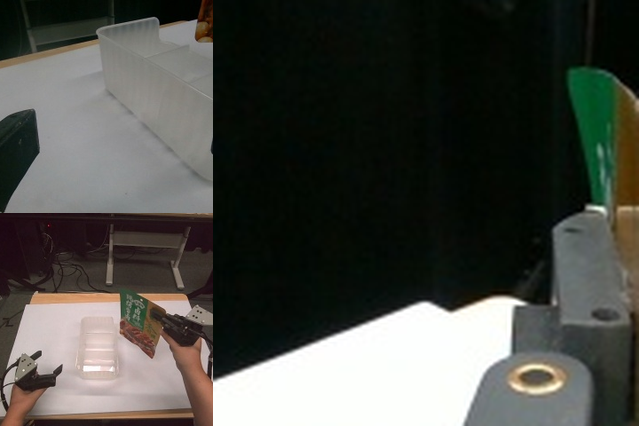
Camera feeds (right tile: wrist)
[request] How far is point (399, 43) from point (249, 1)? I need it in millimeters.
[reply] Approximately 287 millimeters
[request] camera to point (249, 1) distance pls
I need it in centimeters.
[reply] Approximately 123.9 centimeters
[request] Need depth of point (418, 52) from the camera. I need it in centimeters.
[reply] Approximately 142.4 centimeters
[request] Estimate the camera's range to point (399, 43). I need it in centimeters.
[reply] Approximately 139.7 centimeters
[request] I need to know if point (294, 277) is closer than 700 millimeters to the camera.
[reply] No
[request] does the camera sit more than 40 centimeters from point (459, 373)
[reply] Yes
